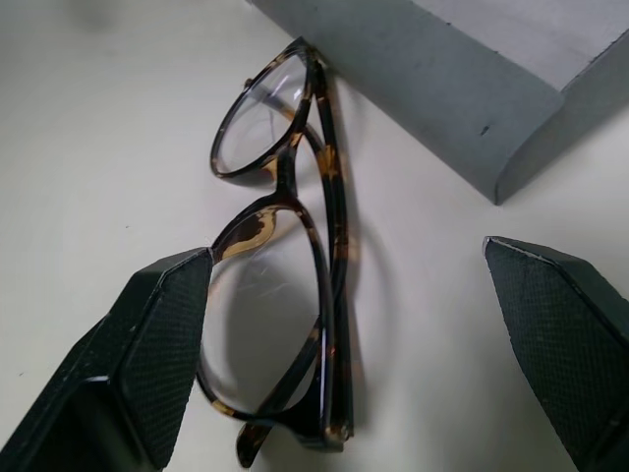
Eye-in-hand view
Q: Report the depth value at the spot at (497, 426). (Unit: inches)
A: The depth is 3.2 in.
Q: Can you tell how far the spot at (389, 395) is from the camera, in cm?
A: The depth is 9.3 cm.
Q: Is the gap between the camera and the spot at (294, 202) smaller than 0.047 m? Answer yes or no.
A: No
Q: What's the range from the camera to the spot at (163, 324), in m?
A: 0.070 m.
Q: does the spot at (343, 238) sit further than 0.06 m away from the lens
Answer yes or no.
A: Yes
